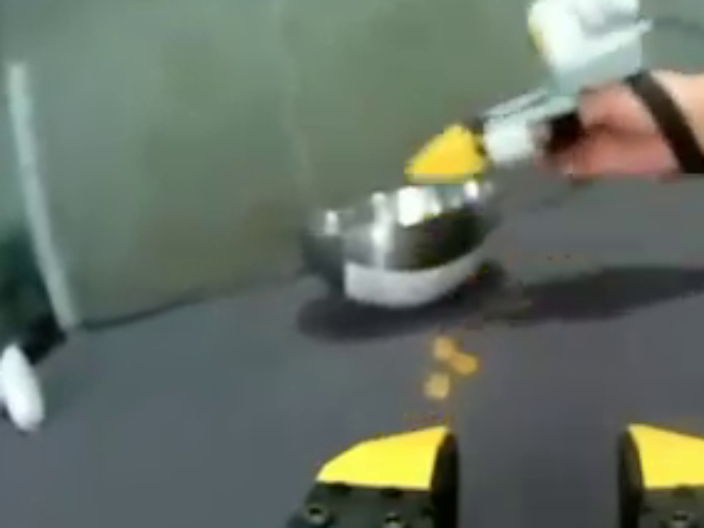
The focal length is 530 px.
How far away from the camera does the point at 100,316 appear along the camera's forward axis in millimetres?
735

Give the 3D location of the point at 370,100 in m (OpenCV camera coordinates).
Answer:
(0.023, -0.259, 0.819)

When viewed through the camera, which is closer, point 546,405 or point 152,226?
point 546,405

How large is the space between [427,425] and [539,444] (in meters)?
0.069

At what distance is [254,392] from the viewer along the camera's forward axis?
0.389m

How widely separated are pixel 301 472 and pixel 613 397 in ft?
0.571

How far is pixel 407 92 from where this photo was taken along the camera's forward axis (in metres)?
0.837

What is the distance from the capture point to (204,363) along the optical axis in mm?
473

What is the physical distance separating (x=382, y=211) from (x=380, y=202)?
16 mm

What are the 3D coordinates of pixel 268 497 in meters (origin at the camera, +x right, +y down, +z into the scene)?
(-0.052, 0.122, 0.259)

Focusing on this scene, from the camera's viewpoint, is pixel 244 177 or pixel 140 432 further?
pixel 244 177

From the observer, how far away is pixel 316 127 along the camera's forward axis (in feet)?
2.616

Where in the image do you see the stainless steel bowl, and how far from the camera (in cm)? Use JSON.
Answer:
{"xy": [400, 241], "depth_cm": 40.8}

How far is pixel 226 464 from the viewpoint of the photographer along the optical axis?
299 millimetres

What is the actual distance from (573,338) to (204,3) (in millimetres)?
679

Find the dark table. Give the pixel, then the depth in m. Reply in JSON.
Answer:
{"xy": [177, 447], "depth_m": 0.329}

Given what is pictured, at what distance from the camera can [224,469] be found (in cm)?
29.3

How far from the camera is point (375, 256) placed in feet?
1.370

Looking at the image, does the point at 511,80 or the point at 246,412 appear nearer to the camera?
the point at 246,412
